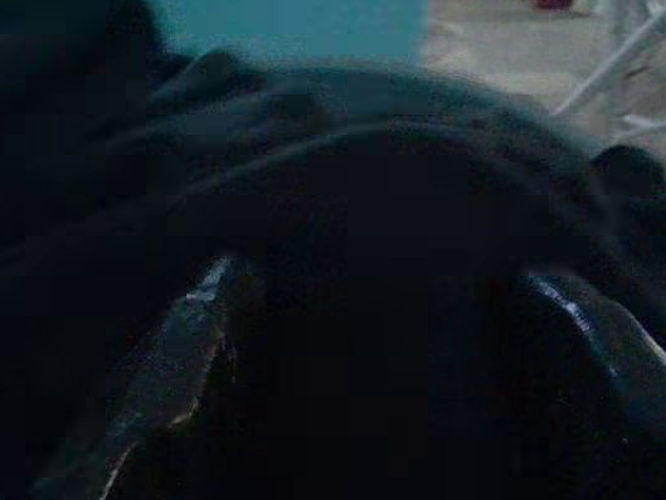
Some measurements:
Query: Are the camera and the dark cloth at [360, 181] separated by more than 10 in? If it isn't there, say absent.
Result: No
Query: What depth would a depth sensor at the camera report for pixel [433, 190]? Tell me briefly.
Result: About 4.3 in from the camera.
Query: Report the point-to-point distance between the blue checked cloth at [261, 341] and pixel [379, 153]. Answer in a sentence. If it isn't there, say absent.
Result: absent
